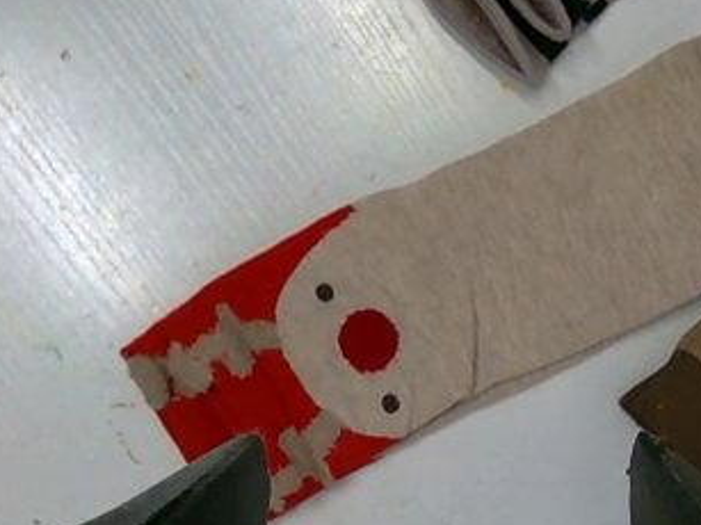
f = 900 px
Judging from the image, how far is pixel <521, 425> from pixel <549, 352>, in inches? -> 1.2
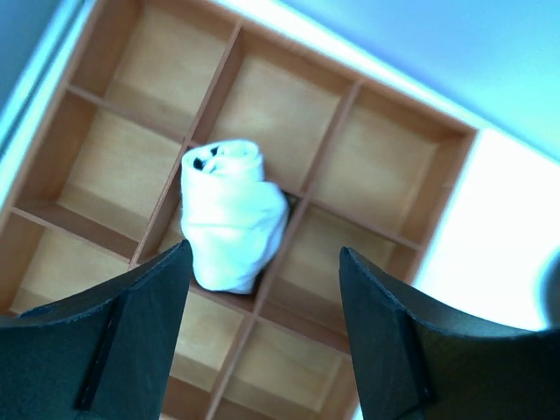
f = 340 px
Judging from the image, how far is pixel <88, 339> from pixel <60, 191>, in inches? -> 9.0
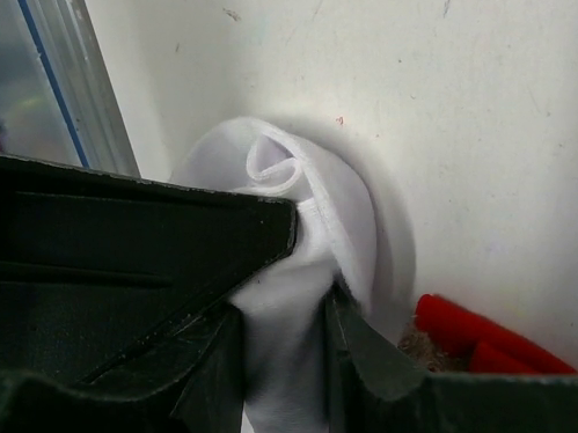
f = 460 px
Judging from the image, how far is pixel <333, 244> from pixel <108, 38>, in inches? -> 6.3
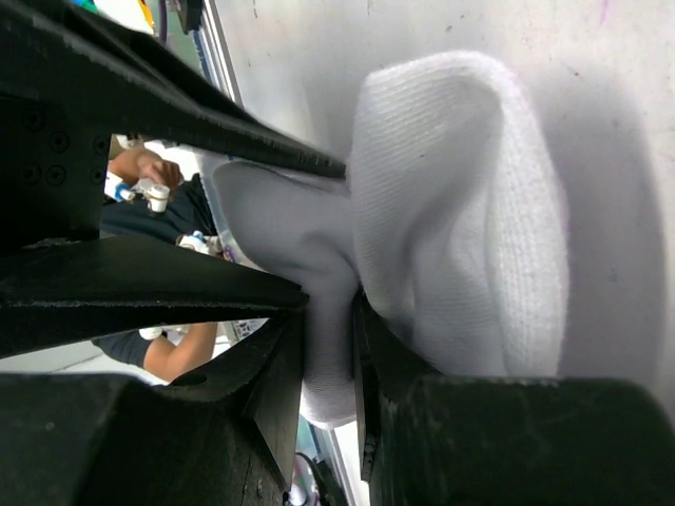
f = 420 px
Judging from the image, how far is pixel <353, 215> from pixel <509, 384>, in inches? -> 2.5
